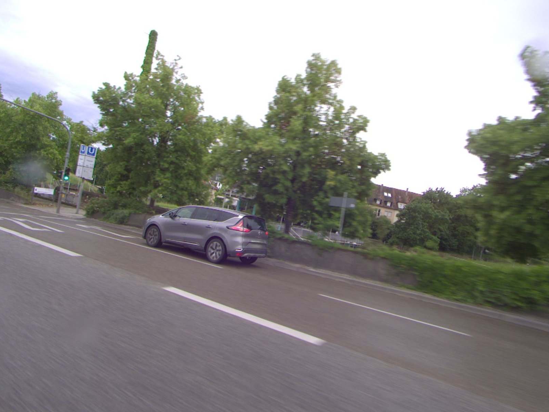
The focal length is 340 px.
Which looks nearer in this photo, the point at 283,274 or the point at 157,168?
the point at 283,274

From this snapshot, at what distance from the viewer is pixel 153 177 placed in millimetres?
19127

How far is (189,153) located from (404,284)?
571 inches

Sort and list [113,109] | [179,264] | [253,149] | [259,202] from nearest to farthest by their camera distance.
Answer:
[179,264], [253,149], [259,202], [113,109]

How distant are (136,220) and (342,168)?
36.2 feet

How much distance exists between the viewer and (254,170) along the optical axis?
13.6 m

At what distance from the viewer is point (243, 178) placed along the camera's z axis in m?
14.6

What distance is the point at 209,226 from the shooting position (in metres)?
10.5

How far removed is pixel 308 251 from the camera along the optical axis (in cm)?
1240

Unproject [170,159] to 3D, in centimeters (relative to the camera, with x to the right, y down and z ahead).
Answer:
(-559, -237, 1831)

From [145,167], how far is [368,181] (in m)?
12.4

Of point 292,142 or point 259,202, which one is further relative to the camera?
point 259,202

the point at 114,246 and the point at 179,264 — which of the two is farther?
the point at 114,246

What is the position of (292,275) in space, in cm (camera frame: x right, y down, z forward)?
(53, 200, 1004)

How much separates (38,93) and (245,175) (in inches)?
922

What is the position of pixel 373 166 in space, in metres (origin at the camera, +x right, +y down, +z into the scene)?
(4.41, -1.71, 15.11)

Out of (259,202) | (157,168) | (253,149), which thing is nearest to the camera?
(253,149)

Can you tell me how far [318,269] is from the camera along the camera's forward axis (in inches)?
468

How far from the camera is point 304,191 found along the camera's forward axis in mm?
15390

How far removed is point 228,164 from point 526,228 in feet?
34.6

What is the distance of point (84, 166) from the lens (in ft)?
78.6

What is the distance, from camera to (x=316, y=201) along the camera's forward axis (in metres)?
15.9

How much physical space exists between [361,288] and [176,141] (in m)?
12.9
